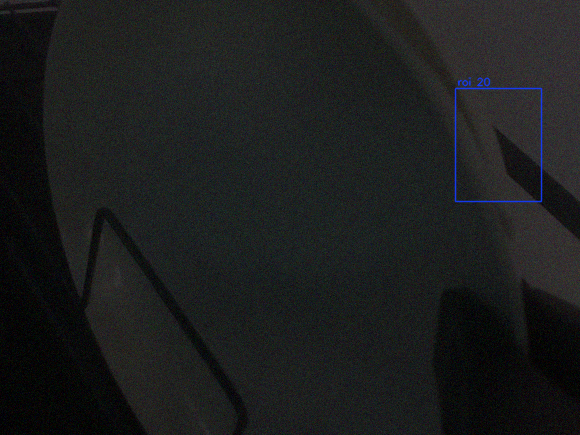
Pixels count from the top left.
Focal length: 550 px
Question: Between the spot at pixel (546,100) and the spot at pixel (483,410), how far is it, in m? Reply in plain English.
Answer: My estimate is 0.281 meters.

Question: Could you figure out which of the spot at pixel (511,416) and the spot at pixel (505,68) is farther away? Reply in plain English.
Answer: The more distant is the spot at pixel (505,68).

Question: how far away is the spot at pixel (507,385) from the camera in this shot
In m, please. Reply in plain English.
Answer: Estimated at 0.071 meters.

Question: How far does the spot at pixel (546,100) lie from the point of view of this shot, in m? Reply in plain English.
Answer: I'd say 0.300 meters.

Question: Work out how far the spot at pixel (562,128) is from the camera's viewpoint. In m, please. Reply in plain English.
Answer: Roughly 0.297 meters from the viewpoint.

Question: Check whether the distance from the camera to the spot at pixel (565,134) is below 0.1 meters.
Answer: No

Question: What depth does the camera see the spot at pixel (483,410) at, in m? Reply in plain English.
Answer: Close to 0.063 meters.

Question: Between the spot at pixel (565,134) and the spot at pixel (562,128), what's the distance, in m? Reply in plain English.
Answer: Around 0.004 meters.

